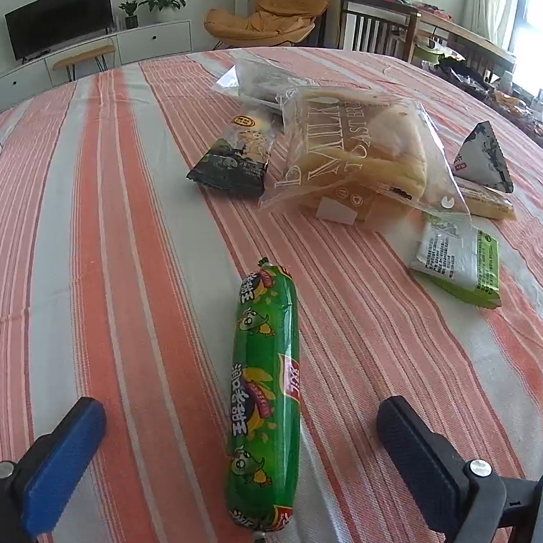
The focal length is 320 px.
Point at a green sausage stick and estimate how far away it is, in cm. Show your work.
Location: (265, 393)
Opposite edges: (231, 394), (300, 397)
Span in pixels = √((300 - 231)² + (397 - 394)²) = 69 px
Physical span ≈ 2.1 cm
Distance = focal length · physical span / span in pixels = 320 · 2.1 / 69 = 9.7 cm
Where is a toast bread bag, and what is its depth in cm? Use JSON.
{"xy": [359, 159], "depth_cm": 12.4}
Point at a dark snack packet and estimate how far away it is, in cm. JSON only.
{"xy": [235, 156], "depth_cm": 17.7}
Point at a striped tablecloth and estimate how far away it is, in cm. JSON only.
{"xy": [110, 242], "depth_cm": 15.9}
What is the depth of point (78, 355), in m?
0.122
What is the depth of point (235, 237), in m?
0.158
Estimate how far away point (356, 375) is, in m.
0.117
